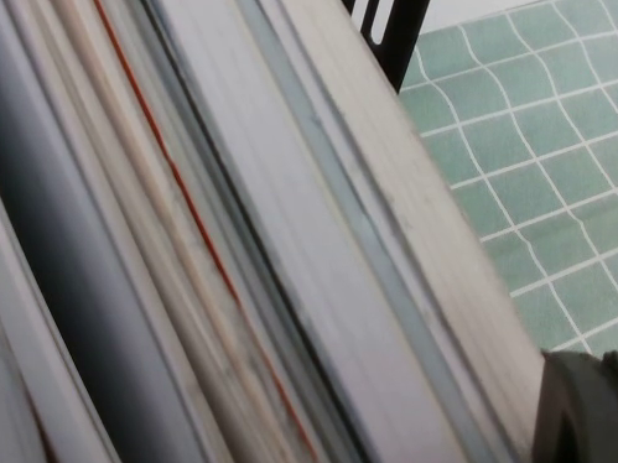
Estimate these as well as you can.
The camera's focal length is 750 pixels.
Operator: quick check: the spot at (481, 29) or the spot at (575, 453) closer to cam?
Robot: The spot at (575, 453)
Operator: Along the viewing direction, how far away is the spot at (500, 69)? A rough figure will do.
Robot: 61cm
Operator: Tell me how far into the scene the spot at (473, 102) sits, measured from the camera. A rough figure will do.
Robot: 58cm
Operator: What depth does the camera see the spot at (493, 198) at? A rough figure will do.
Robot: 54cm
